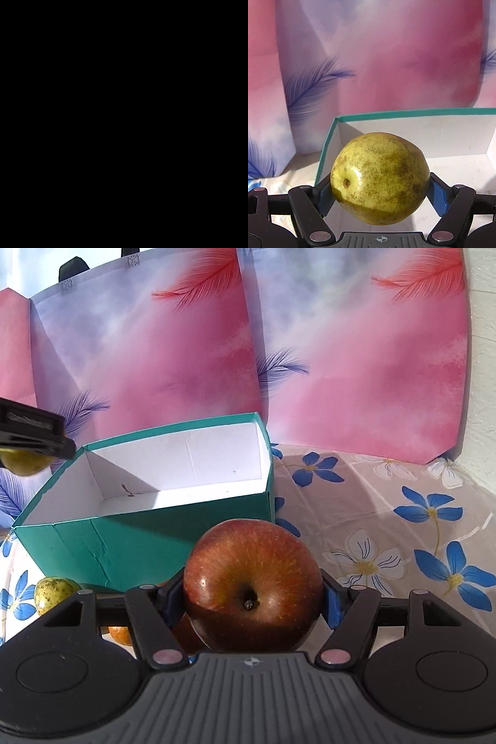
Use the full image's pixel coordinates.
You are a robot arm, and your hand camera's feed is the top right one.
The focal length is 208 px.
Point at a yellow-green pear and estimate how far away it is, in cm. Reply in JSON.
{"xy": [380, 177], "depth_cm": 10.5}
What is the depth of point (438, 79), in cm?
39.4
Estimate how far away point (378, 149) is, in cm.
11.3
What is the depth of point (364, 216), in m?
0.109
